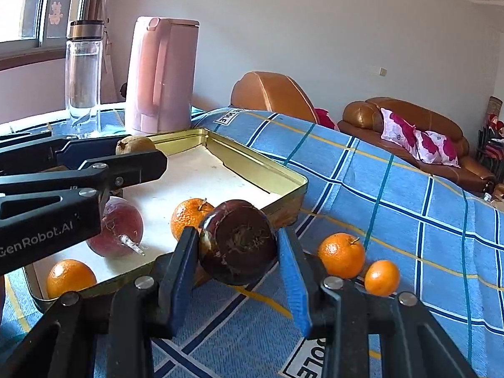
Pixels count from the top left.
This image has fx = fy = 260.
Input: Would the pink jug at (162, 67) need a longer hook than the dark brown rough-skinned round fruit at (238, 244) to pull it in to the camera?
Output: yes
Input: In a re-render with exponential distance fog, which would show stronger contrast, the dark brown rough-skinned round fruit at (238, 244) or the pink jug at (162, 67)?
Output: the dark brown rough-skinned round fruit
Input: From the camera's view, which of left or right makes the statement 'the pink jug at (162, 67) lies to the ___ of the dark brown rough-skinned round fruit at (238, 244)' true?
Output: left
Input: Going from the bottom of the image toward the top, which do you get to later: the dark brown rough-skinned round fruit at (238, 244) or the pink jug at (162, 67)?
Output: the pink jug
Input: After a horizontal flip (left swapped with right), which half of the image would the pink jug at (162, 67) be in, left or right?
Output: right
